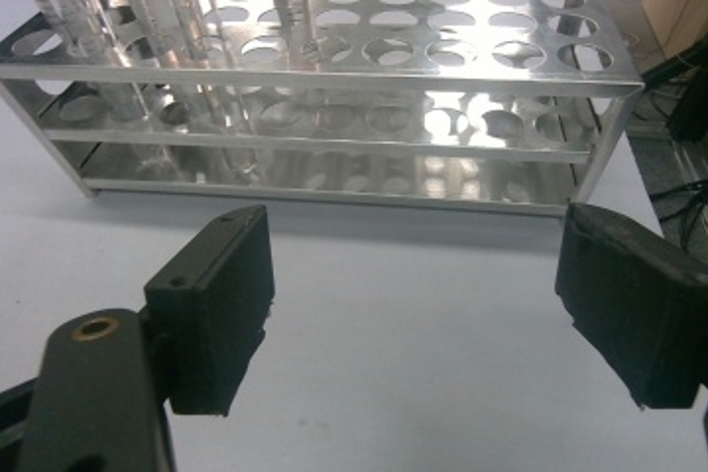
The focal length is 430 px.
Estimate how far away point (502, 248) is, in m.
0.19
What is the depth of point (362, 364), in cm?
15.9
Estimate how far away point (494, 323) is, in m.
0.17
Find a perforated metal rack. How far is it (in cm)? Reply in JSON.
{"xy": [294, 113], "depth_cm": 17.2}
